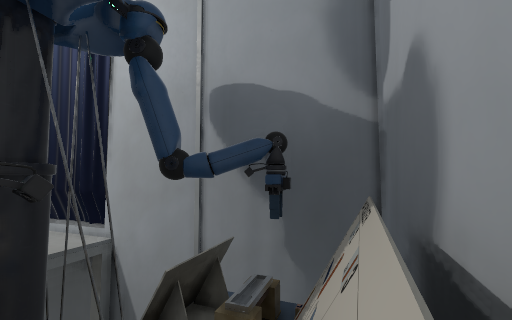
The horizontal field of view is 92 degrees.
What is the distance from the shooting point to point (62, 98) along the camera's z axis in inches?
55.28

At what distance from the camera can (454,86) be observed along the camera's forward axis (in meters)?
0.23

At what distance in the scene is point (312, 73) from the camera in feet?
3.03

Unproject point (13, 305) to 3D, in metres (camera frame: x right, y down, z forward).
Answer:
(-0.555, 0.333, 0.568)

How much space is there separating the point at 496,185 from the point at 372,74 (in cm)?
78.7

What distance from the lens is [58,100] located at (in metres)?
1.42

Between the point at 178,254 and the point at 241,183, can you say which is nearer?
the point at 241,183

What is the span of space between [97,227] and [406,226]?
138.2 cm

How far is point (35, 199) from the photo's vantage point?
0.28 metres

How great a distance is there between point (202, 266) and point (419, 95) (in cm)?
48.9

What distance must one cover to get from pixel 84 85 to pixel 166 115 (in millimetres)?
879

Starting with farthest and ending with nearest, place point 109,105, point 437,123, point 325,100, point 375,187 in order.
point 109,105
point 325,100
point 375,187
point 437,123

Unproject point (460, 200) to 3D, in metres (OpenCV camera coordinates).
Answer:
(0.181, 0.036, 0.220)

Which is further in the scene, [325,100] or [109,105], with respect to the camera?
[109,105]

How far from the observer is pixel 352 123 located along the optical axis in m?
0.86

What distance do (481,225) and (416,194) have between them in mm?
197

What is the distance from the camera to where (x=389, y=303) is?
80 mm

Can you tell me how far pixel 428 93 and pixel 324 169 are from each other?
0.60 metres

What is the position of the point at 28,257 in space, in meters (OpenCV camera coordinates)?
(-0.548, 0.235, 0.598)

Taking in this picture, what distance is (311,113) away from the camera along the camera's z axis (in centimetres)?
91.4

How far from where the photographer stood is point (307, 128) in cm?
91.6

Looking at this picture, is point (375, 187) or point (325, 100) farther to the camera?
point (325, 100)

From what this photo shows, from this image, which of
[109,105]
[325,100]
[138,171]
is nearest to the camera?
[325,100]
